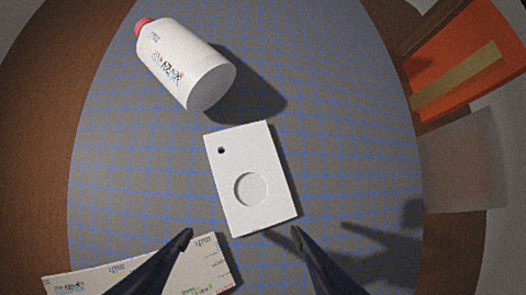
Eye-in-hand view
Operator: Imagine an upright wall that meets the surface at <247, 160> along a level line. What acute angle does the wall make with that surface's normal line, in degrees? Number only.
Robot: 0
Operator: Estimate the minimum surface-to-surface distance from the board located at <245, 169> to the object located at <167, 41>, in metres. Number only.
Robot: 0.024
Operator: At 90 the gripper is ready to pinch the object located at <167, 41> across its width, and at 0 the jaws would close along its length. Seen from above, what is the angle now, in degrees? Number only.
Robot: 47
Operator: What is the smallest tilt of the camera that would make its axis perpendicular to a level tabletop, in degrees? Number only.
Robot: 19
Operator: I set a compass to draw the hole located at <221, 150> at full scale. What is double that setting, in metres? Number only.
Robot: 0.008
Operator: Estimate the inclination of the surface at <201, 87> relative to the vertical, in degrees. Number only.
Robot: 1
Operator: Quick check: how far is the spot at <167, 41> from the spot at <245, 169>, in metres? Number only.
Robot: 0.145
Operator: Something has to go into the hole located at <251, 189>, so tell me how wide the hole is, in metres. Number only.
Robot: 0.033
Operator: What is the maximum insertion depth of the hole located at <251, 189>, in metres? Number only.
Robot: 0.004
